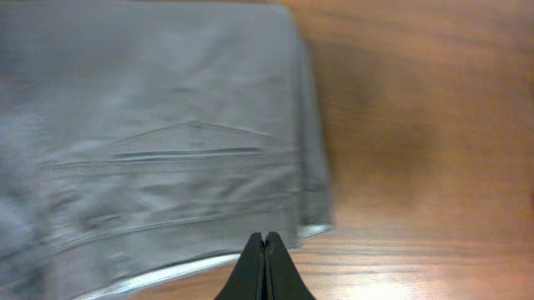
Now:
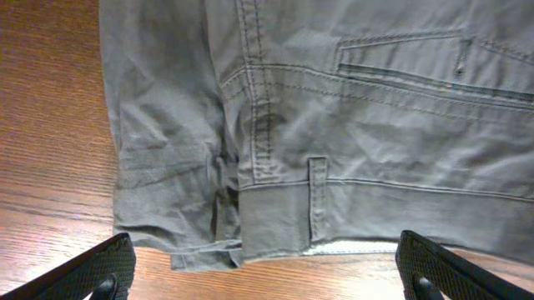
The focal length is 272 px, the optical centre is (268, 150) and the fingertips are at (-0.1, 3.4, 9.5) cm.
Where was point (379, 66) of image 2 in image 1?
[142, 151]
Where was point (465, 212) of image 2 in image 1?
[228, 229]
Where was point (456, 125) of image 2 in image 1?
[208, 175]
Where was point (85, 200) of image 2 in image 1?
out of view
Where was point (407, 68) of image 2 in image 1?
[162, 148]
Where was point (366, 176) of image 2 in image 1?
[154, 221]
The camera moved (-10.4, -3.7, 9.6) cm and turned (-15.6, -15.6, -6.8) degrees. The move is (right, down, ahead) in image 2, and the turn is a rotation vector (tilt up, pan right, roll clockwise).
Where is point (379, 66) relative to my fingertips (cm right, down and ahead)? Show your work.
Same point in image 1: (142, 151)
Lens distortion: small
Corrected for the turn = (142, 151) rotated by (15.6, 15.6, 6.8) degrees = (226, 68)
Shift in x = 226 − 379 = -153 px
Pixels from centre = 226 − 268 = -42 px
Depth = (focal length × move right − pixels from centre × move ahead) ÷ shift = (272 × (-10.4) − (-42) × 9.6) ÷ (-153) = (-2828.8 − (-403.2)) ÷ (-153) = -2425.6 ÷ (-153) = 15.9 cm
Right of the camera = (x − centre x) × depth ÷ focal length = (379 − 268) × 15.9 ÷ 272 = 6.5 cm
Down from the camera = (y − centre y) × depth ÷ focal length = (66 − 150) × 15.9 ÷ 272 = -4.9 cm
From the fingertips = (right, down, depth) − fingertips = (6.5, -4.9, 15.9) − (-0.1, 3.4, 9.5) = (6.6, -8.3, 6.4) cm
Is that point where the fingertips would close? no
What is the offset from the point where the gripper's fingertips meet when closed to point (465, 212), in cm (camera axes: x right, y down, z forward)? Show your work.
Same point in image 1: (228, 229)
Lens distortion: small
Corrected for the turn = (228, 229) rotated by (15.6, 15.6, 6.8) degrees = (299, 152)
Shift in x = 299 − 465 = -166 px
Pixels from centre = 299 − 268 = 31 px
Depth = (focal length × move right − pixels from centre × move ahead) ÷ shift = (272 × (-10.4) − 31 × 9.6) ÷ (-166) = (-2828.8 − 297.6) ÷ (-166) = -3126.4 ÷ (-166) = 18.8 cm
Right of the camera ≈ 13.8 cm
Down from the camera ≈ 4.4 cm
From the fingertips = (right, down, depth) − fingertips = (13.8, 4.4, 18.8) − (-0.1, 3.4, 9.5) = (13.9, 1.0, 9.3) cm
Is that point where the fingertips would close? no
